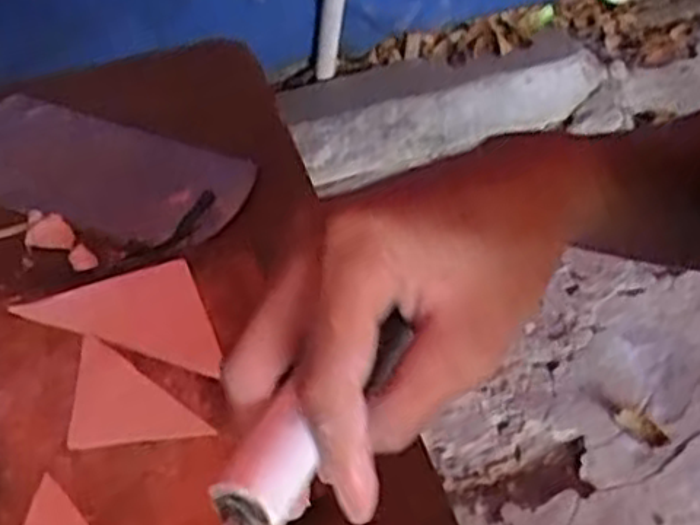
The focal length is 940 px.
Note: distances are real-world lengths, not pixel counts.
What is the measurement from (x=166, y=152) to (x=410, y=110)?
121.7 centimetres

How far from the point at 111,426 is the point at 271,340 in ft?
0.699

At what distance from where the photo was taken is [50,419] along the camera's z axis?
0.473 m

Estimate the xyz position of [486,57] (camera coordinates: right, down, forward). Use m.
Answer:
(0.270, -0.407, 1.890)

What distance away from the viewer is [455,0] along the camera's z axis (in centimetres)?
182.3

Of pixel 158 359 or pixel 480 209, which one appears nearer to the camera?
pixel 480 209

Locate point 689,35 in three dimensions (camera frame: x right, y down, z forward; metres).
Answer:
(0.726, -0.487, 2.069)

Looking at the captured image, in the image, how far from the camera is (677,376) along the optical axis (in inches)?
58.30

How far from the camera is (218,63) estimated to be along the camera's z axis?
77.9cm

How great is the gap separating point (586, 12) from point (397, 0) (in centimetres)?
49.5

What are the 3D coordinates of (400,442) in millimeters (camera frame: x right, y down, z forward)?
(15, 55, 290)

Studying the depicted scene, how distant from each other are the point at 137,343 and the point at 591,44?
1698mm

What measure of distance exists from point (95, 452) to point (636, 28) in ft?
6.086

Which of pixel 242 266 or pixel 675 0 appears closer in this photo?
pixel 242 266

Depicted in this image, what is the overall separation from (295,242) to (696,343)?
1.364 meters

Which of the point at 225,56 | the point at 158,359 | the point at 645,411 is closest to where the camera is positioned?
the point at 158,359

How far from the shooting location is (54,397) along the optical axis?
0.485 m

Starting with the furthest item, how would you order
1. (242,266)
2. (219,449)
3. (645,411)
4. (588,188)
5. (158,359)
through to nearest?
(645,411)
(242,266)
(158,359)
(219,449)
(588,188)

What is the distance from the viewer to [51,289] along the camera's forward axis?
21.39 inches

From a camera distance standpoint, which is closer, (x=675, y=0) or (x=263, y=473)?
(x=263, y=473)

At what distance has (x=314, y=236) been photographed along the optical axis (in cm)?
28.4

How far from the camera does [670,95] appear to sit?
77.49 inches

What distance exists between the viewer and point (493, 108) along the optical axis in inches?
73.87
